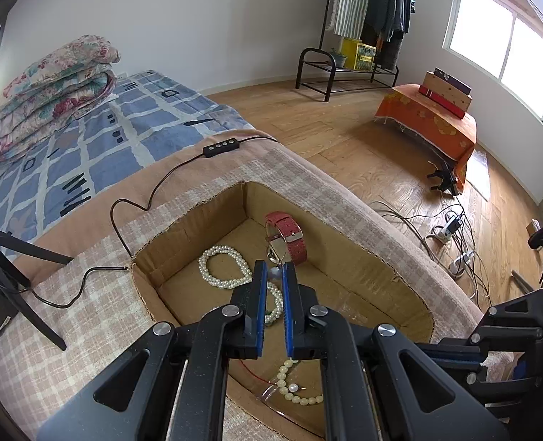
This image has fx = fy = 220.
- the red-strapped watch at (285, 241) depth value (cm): 20.7
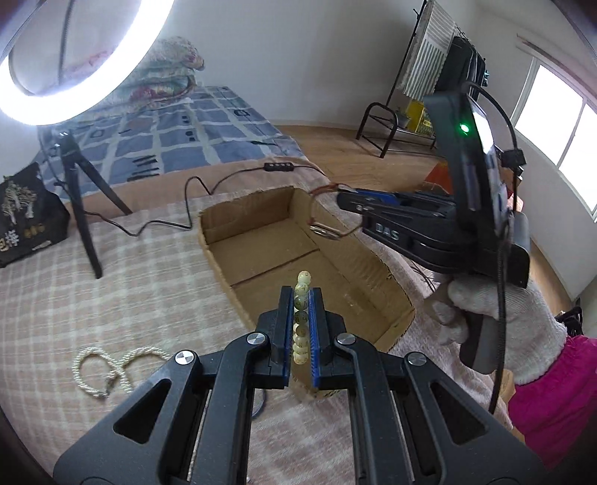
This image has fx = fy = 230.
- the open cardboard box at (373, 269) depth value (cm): 29.3
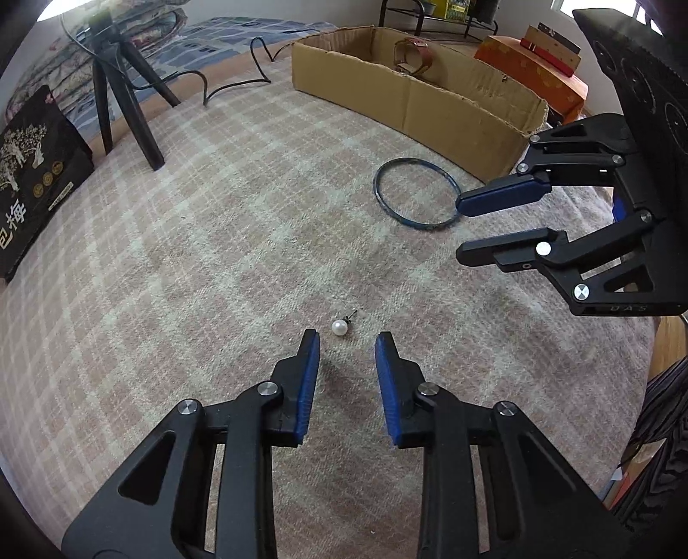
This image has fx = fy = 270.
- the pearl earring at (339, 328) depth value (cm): 13.9
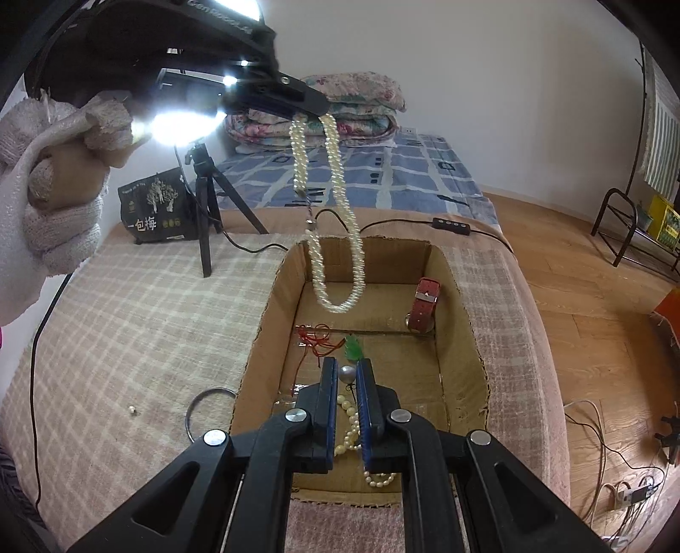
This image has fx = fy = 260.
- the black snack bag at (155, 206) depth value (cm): 41.4
